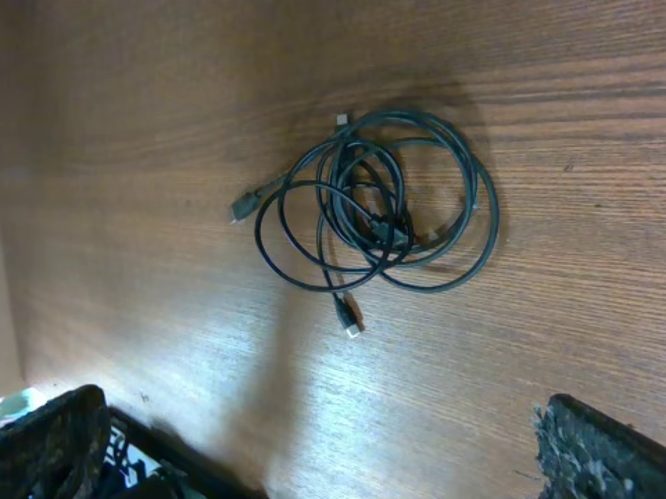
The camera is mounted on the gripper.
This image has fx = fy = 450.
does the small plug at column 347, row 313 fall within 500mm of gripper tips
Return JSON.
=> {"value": true}
